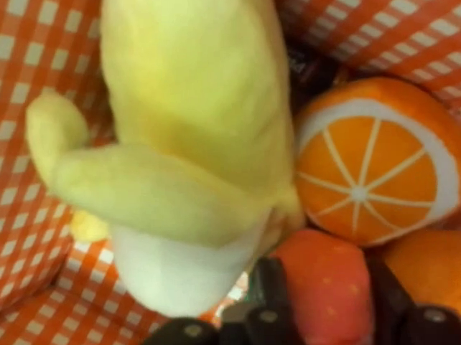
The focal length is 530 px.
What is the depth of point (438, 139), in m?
0.15
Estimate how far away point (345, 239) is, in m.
0.16
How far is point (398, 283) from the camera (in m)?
0.15
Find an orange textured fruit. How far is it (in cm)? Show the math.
Pixel: (385, 147)
Endpoints: (297, 190), (459, 125)
Span in the image = sqrt((459 - 297)^2 + (190 - 125)^2) = 175 px
Physical span ≈ 5.0 cm
Depth = focal length * physical span / span in the image = 530 * 5.0 / 175 = 15.1 cm
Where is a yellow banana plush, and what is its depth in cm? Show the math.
Pixel: (184, 188)
Endpoints: (30, 153), (291, 126)
Span in the image = sqrt((291 - 30)^2 + (153 - 126)^2) = 262 px
Physical span ≈ 6.7 cm
Depth = focal length * physical span / span in the image = 530 * 6.7 / 262 = 13.6 cm
